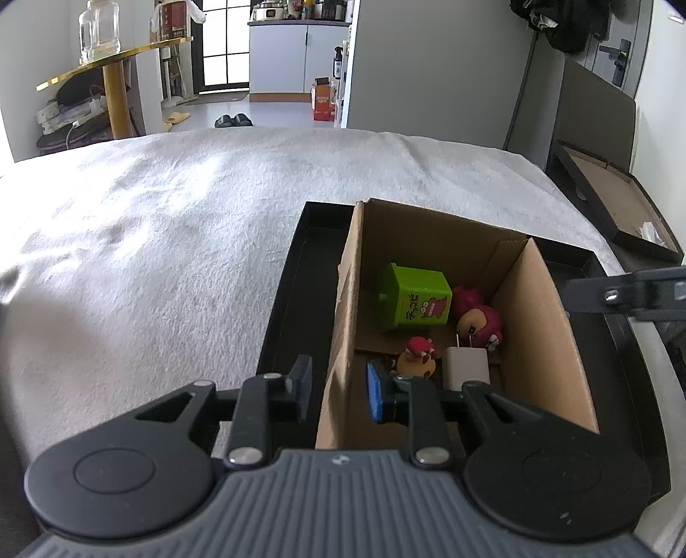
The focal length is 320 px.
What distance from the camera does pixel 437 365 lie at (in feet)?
0.809

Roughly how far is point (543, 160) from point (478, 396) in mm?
1636

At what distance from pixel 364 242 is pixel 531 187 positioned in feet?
1.641

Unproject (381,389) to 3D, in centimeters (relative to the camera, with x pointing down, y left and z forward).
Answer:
(3.4, -1.4, 10.0)

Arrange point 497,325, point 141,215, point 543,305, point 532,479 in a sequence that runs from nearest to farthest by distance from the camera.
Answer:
point 532,479 < point 543,305 < point 497,325 < point 141,215

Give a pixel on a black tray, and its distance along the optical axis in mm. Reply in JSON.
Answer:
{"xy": [292, 301], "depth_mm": 291}

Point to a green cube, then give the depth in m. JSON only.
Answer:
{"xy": [414, 298], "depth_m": 0.237}

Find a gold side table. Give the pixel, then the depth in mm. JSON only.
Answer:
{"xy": [112, 60], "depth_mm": 509}

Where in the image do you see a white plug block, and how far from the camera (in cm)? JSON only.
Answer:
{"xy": [465, 365], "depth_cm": 22.9}

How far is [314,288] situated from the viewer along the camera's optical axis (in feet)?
0.998

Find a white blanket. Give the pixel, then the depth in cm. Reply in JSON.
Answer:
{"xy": [150, 258], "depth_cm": 32.2}

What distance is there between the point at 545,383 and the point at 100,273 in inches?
17.85

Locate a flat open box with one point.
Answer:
[613,202]

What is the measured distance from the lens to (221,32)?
2221mm

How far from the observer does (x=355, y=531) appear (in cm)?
4.1

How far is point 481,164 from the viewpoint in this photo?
59.5cm

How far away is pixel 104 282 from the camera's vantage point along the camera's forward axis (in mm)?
291

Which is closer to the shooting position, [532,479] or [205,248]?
[532,479]

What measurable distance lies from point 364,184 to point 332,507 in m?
0.491

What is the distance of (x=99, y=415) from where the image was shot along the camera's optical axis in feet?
0.630

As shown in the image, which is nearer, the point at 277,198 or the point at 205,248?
the point at 205,248

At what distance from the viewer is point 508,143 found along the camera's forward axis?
153.1 centimetres

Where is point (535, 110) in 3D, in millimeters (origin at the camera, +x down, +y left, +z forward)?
(-911, -1020, 1234)
